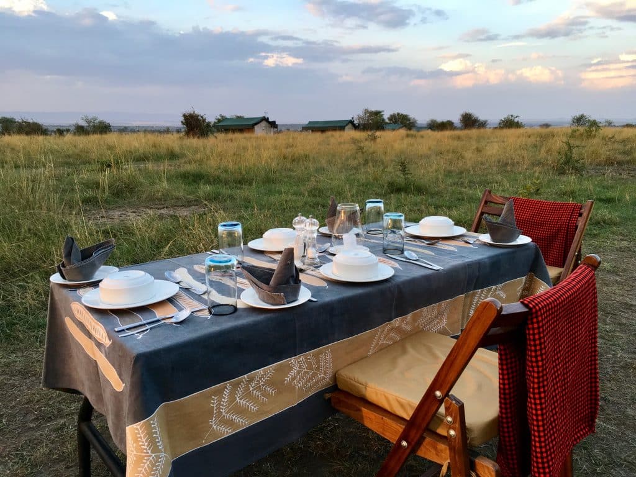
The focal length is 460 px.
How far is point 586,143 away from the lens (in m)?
12.7

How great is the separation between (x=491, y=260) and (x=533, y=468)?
0.99 m

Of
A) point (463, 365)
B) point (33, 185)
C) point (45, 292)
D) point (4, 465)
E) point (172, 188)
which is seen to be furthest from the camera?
point (172, 188)

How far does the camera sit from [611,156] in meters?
10.9

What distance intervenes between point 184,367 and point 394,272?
85cm

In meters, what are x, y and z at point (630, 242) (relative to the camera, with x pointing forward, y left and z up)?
(4.98, -3.39, -0.04)

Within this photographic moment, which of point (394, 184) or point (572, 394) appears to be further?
point (394, 184)

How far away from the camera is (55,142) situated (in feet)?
38.3

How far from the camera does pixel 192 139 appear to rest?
49.9ft

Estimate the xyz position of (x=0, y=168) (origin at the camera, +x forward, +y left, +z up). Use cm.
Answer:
(659, 456, 100)

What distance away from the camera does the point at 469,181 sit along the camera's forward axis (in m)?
8.77

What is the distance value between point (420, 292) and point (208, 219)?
369 centimetres

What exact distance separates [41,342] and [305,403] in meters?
2.22

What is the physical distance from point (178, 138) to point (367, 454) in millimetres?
15042

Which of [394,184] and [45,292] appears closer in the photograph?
[45,292]

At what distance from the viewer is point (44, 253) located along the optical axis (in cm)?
377

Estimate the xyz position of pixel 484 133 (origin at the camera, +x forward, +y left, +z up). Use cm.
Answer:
(1927, -697, 442)

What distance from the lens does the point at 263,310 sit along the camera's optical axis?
1.33 metres

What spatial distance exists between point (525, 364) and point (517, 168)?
9.81m

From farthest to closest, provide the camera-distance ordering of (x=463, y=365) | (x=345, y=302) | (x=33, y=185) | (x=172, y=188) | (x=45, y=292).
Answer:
(x=172, y=188)
(x=33, y=185)
(x=45, y=292)
(x=345, y=302)
(x=463, y=365)

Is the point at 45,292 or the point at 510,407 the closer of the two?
the point at 510,407

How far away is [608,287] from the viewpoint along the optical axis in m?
3.85

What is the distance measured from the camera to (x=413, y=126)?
151 feet
